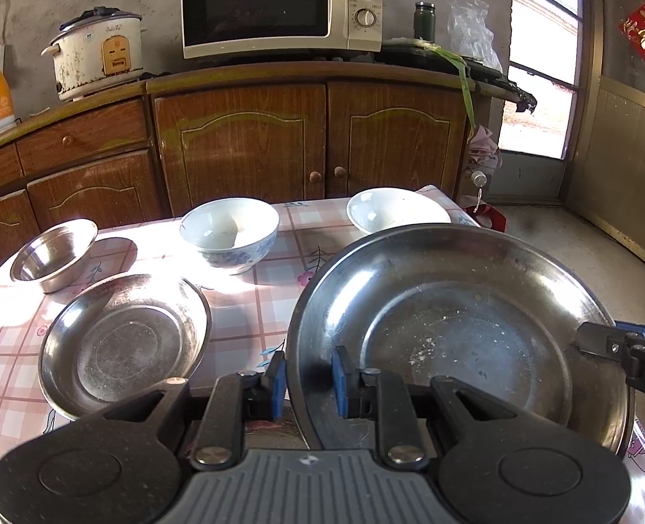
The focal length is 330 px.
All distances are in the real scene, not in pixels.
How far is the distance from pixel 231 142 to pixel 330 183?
25.2 cm

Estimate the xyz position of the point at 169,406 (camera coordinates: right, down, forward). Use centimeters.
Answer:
(-4.1, 3.8, 7.4)

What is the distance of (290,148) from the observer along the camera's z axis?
0.703 m

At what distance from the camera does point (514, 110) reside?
1506 millimetres

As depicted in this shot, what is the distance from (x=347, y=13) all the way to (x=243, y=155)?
423 millimetres

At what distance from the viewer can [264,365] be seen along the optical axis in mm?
306

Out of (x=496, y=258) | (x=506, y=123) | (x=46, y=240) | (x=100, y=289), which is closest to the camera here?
(x=496, y=258)

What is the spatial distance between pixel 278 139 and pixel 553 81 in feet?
6.069

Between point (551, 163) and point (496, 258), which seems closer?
point (496, 258)

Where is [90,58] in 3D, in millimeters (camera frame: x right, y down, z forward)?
(-579, -535, 554)

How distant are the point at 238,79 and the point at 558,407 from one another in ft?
2.318

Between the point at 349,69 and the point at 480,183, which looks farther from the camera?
the point at 480,183

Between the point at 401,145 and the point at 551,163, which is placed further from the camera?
the point at 551,163

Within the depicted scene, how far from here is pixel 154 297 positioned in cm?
36.0

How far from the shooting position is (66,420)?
223 millimetres

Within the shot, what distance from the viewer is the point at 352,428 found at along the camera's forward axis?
0.142 m

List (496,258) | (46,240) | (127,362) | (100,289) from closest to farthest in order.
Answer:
(496,258) < (127,362) < (100,289) < (46,240)

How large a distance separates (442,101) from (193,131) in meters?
0.588

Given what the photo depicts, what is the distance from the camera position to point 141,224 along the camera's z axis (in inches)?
20.80

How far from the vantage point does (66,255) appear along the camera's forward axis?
422mm

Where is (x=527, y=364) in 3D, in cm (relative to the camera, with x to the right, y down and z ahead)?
(13.0, 6.2, 17.1)

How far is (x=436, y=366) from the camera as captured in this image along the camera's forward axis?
0.174 m

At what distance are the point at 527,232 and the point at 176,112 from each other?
164.9cm
